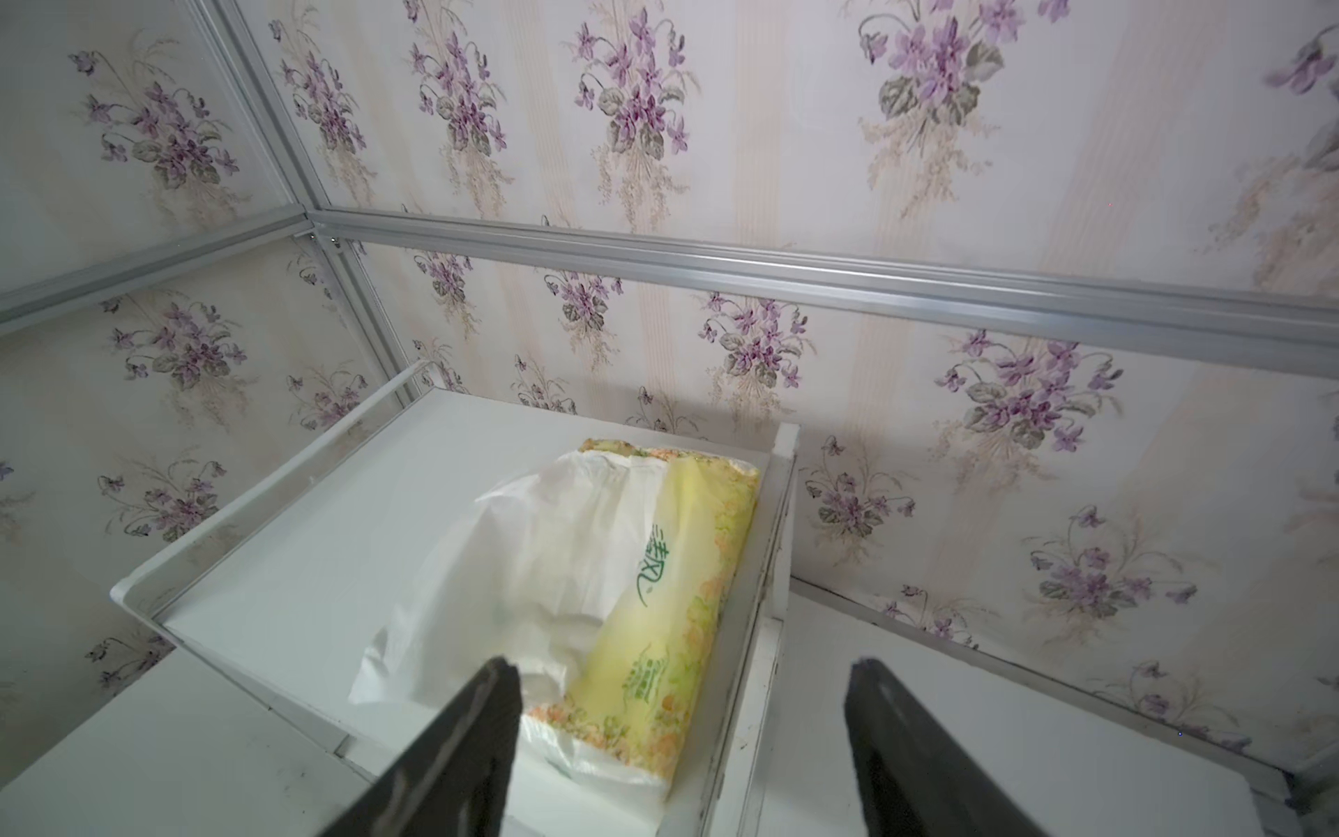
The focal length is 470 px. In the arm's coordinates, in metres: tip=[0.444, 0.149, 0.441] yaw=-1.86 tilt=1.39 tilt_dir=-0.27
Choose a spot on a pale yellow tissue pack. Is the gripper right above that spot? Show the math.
Pale yellow tissue pack: pixel (625, 710)
Where the gripper would land: (699, 815)
Error right in the picture ≈ -0.022 m
Error up in the picture ≈ 0.020 m
Picture right, in the arm's axes = (cos(yaw), sin(yaw)) = (cos(-1.86), sin(-1.86)) = (-0.285, -0.958)
Picture up, in the arm's axes = (-sin(yaw), cos(yaw)) = (0.958, -0.285)
Move = error right · picture right + error up · picture up = -0.022 · (-0.285, -0.958) + 0.020 · (0.958, -0.285) = (0.025, 0.015) m
Goal = tip + move = (0.444, 0.149) + (0.025, 0.015) = (0.469, 0.164) m
Distance to move = √(0.025² + 0.015²) = 0.029 m
Lined up (within 0.02 m)? 0.029 ≥ 0.02, so no
